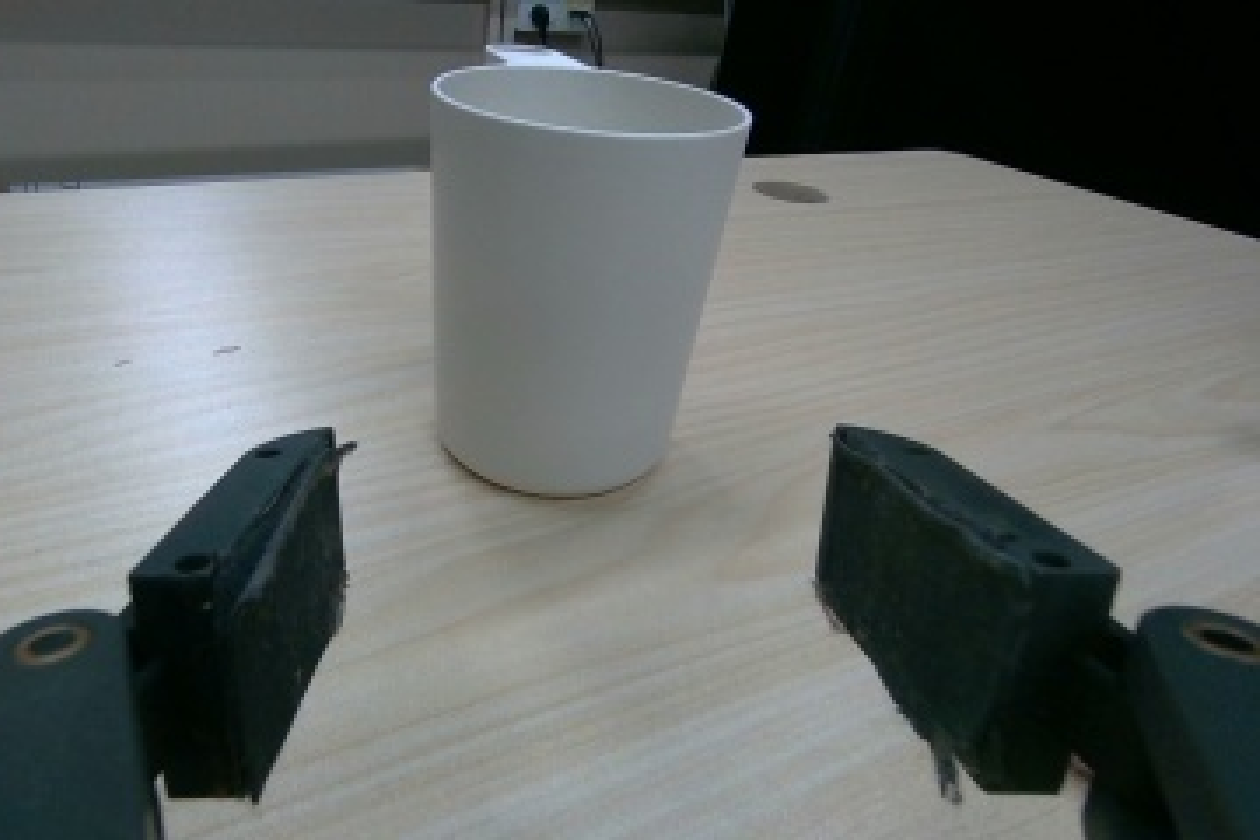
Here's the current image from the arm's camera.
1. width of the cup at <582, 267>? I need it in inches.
2.7
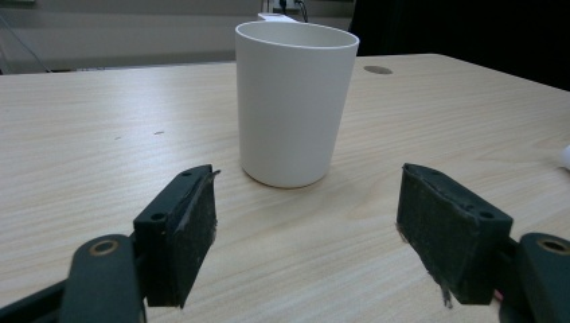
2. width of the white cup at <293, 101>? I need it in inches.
2.6
